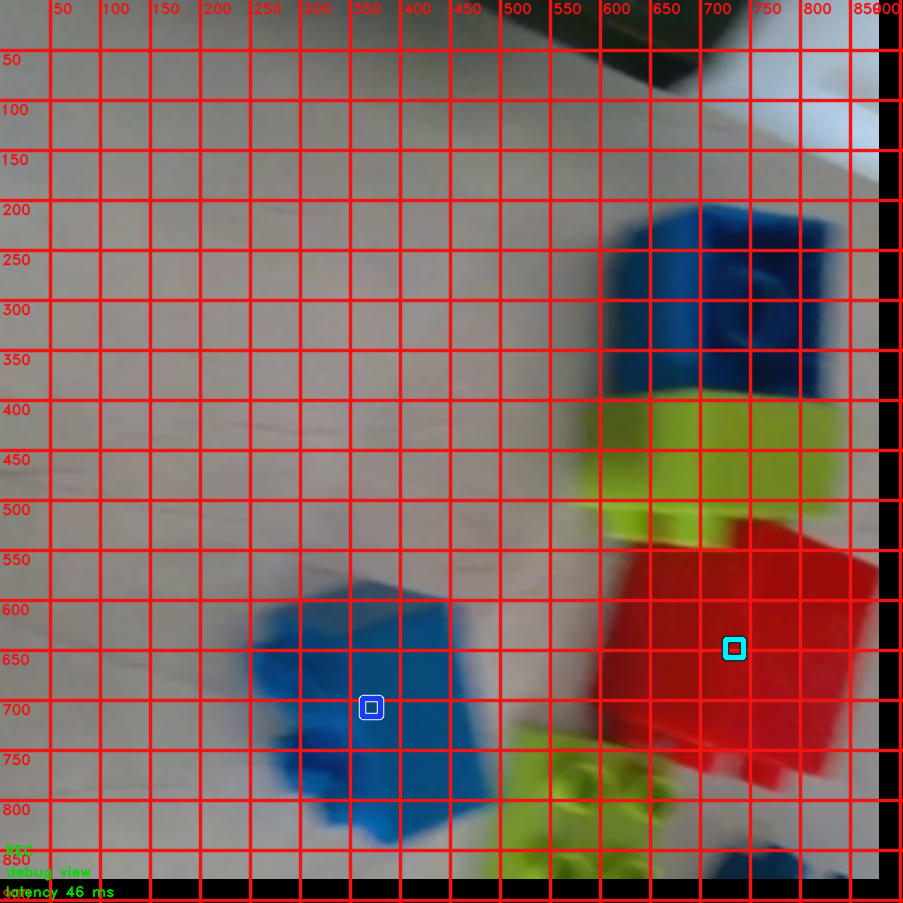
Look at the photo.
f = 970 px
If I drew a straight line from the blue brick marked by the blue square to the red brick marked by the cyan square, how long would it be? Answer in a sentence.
The blue brick marked by the blue square and the red brick marked by the cyan square sit about 6.5 centimetres from each other.
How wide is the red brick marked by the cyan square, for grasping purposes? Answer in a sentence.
To grasp the red brick marked by the cyan square, the gripper must open about 4.3 centimetres.
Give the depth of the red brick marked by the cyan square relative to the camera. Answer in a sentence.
The red brick marked by the cyan square has a depth from the camera of 15.7 centimetres.
